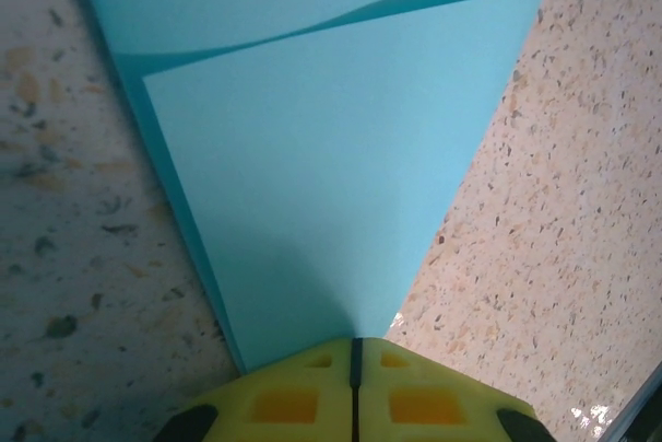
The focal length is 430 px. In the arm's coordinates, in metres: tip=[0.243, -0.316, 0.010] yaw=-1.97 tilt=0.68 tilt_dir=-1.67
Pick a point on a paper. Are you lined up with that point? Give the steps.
Paper: pixel (328, 184)
Where the gripper would land if lowered straight down: (355, 361)
Gap right in the picture ≈ -0.008 m
Gap up in the picture ≈ 0.041 m
Picture right, in the arm's axes = (cos(yaw), sin(yaw)) = (cos(-1.97), sin(-1.97)) = (-0.389, -0.921)
Picture up, in the arm's axes = (-sin(yaw), cos(yaw)) = (0.921, -0.389)
Move = gap right * picture right + gap up * picture up = -0.008 * (-0.389, -0.921) + 0.041 * (0.921, -0.389) = (0.041, -0.009) m
New position = tip + move = (0.243, -0.316) + (0.041, -0.009) = (0.284, -0.325) m
Distance to move = sqrt(0.041^2 + (-0.009)^2) = 0.042 m
Lined up (within 0.02 m)? 0.042 >= 0.02, so no
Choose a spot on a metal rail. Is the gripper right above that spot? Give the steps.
Metal rail: pixel (639, 399)
Where the gripper would land if lowered straight down: (355, 361)
Gap right in the picture ≈ 0.218 m
Gap up in the picture ≈ -0.125 m
Picture right, in the arm's axes = (cos(yaw), sin(yaw)) = (cos(-1.97), sin(-1.97)) = (-0.389, -0.921)
Picture up, in the arm's axes = (-sin(yaw), cos(yaw)) = (0.921, -0.389)
Move = gap right * picture right + gap up * picture up = 0.218 * (-0.389, -0.921) + (-0.125) * (0.921, -0.389) = (-0.200, -0.152) m
New position = tip + move = (0.243, -0.316) + (-0.200, -0.152) = (0.043, -0.468) m
Distance to move = sqrt((-0.200)^2 + (-0.152)^2) = 0.251 m
Lined up (within 0.02 m)? 0.251 >= 0.02, so no
